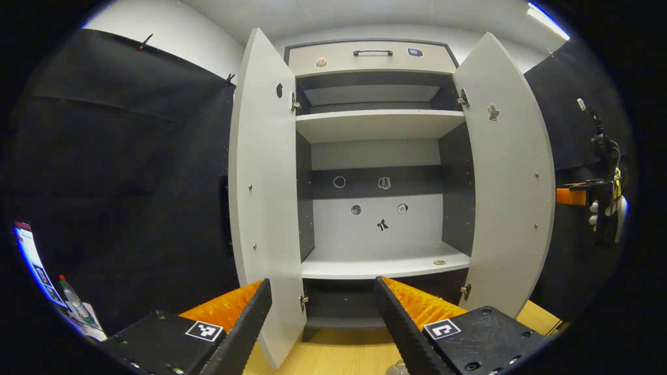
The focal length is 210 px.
Pixel (217, 219) is more remote from the camera than the cabinet at pixel (378, 161) by 24 centimetres.
Between pixel (293, 87) and pixel (361, 94), the object deeper in the scene is pixel (361, 94).
The real-world distance between pixel (212, 241) and the cabinet at pixel (378, 161) is approximately 88 centimetres.
